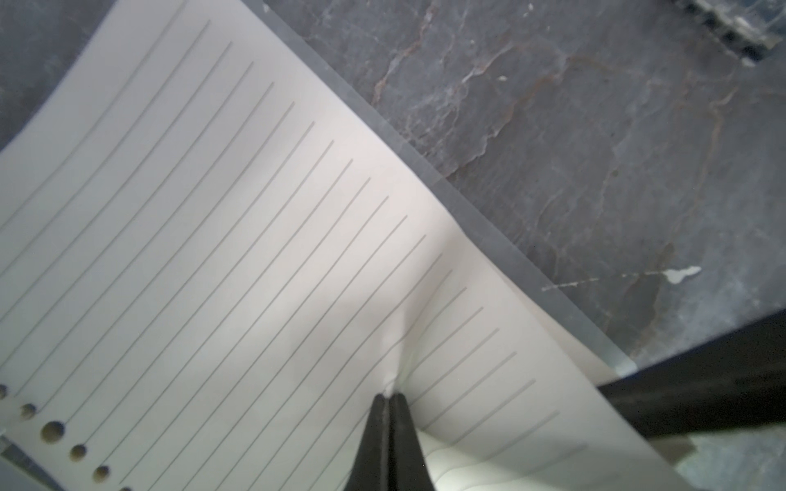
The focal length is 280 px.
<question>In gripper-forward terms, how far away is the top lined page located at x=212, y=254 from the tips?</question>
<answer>16 mm</answer>
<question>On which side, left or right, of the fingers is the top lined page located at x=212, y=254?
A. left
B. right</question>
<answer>A</answer>
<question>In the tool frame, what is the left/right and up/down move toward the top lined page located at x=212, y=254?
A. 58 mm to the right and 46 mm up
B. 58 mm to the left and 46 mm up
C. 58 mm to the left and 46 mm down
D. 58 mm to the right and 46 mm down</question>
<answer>B</answer>
